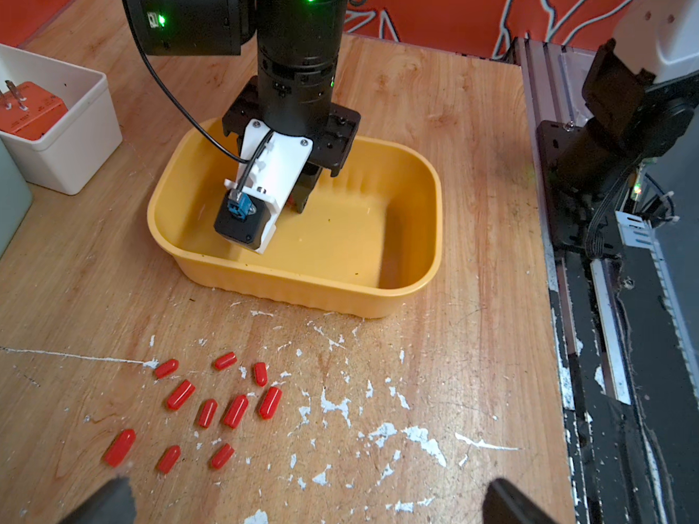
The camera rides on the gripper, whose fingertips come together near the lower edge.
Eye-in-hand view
In this image, how far are the gripper's fingertips from the small white bin at x=60, y=160? Give it in m. Answer: approx. 0.377 m
In this image, how far are the gripper's fingertips from the storage box at x=352, y=255? Give it in m. Answer: approx. 0.282 m
